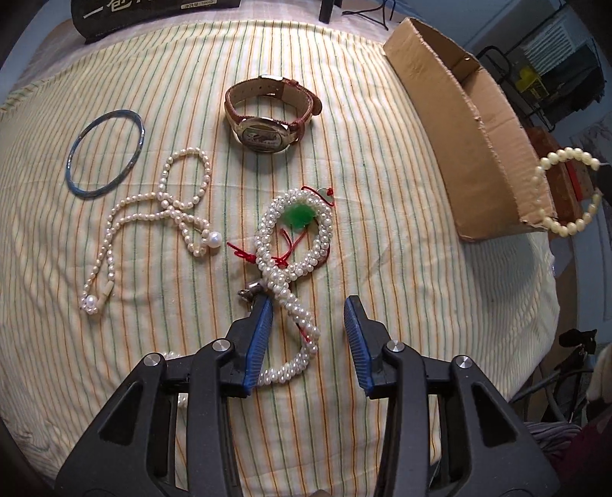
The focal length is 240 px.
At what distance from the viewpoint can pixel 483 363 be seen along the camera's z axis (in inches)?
6.18

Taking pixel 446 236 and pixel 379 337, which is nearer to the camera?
pixel 379 337

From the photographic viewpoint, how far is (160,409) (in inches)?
1.90

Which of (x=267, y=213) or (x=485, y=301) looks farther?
(x=485, y=301)

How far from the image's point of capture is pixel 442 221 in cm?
16.8

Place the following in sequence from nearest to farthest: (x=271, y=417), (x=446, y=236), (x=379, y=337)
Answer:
(x=379, y=337), (x=271, y=417), (x=446, y=236)

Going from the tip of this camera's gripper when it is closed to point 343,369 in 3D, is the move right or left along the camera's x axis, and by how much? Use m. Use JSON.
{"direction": "right", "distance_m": 0.022}

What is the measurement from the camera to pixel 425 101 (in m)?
0.17

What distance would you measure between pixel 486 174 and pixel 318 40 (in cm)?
21.2

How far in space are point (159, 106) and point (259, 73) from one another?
0.273 feet

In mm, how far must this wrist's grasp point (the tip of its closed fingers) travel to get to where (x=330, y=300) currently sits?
14

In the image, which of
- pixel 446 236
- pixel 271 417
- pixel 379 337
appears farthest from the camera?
pixel 446 236

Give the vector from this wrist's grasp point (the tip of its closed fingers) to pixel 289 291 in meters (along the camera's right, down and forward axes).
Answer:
(-0.008, -0.010, -0.014)

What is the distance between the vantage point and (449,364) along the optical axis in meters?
0.07

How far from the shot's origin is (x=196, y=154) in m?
0.13

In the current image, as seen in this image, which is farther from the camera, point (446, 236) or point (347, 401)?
point (446, 236)

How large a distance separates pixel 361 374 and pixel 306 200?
0.310ft

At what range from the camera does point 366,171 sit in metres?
0.16

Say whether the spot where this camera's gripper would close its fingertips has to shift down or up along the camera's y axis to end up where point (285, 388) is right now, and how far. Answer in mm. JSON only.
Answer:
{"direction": "down", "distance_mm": 48}

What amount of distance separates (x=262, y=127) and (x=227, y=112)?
0.093ft

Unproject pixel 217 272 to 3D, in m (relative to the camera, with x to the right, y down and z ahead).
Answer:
(-0.047, 0.016, 0.118)

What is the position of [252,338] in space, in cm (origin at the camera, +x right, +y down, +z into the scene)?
(-2.1, 3.7, 8.3)

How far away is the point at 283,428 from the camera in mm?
106

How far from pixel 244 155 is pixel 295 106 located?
53 mm

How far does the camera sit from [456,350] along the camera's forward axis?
149mm

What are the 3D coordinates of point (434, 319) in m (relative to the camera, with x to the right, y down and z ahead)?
(0.095, 0.057, 0.149)

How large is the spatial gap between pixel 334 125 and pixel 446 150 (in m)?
0.10
